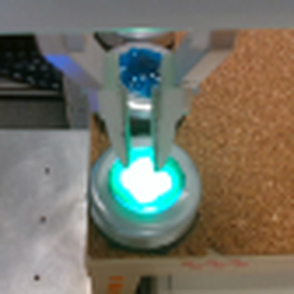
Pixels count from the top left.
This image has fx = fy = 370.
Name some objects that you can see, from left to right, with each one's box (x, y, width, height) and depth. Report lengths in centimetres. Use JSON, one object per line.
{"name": "black keyboard", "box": [0, 35, 63, 56], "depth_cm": 187.4}
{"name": "perforated metal plate", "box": [0, 130, 91, 164], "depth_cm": 73.6}
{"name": "round glowing lamp", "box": [88, 136, 112, 112], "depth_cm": 20.5}

